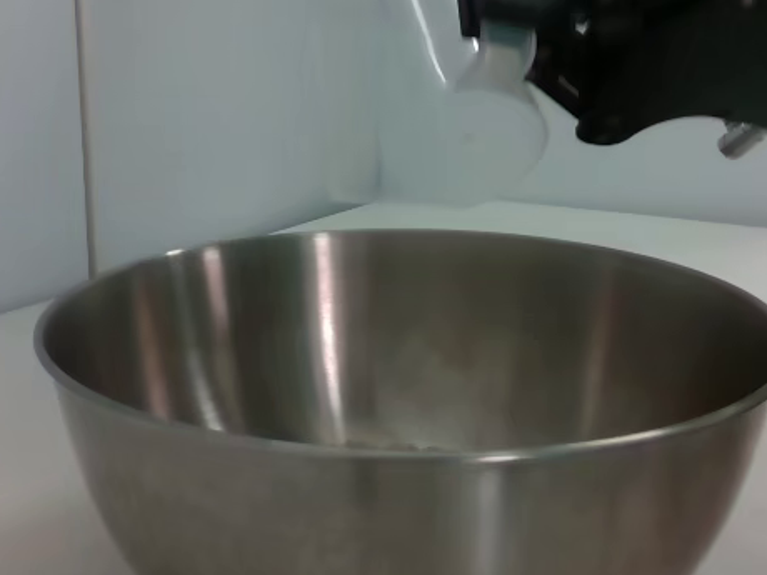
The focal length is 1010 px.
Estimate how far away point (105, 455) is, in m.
0.25
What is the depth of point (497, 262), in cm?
39.3
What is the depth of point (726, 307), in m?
0.31
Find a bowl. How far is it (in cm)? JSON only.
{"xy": [380, 420], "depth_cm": 39.4}
